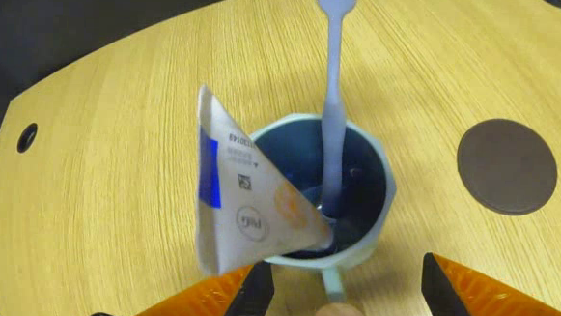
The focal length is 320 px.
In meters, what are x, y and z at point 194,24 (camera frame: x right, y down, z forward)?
(-0.154, -0.245, 0.460)

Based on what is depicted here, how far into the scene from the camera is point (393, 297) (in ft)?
0.75

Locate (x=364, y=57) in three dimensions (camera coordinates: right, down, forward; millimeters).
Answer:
(101, -142, 353)

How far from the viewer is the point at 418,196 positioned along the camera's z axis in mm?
261

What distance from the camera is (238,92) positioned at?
374 millimetres

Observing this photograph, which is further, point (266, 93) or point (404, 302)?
point (266, 93)

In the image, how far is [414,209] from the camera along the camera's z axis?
0.842 ft

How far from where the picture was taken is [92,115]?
418 millimetres

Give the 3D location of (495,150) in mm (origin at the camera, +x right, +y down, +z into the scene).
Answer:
(216, -6, 258)

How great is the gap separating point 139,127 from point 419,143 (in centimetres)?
34.5

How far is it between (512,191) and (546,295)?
12.9 cm

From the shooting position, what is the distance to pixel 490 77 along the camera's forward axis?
0.992ft

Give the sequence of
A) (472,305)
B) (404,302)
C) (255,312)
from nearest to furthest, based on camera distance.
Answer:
(472,305) < (255,312) < (404,302)

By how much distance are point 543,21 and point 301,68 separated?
0.42m

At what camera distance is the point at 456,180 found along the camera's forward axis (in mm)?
258

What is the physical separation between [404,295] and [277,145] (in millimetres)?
178

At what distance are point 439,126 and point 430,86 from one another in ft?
0.20

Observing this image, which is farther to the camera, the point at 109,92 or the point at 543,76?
the point at 109,92

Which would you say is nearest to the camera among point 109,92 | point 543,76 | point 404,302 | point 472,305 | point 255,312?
point 472,305

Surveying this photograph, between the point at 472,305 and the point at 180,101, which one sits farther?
the point at 180,101

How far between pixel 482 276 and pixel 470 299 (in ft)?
0.07

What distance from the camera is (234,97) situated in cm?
37.1

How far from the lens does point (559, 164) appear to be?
23.0 cm
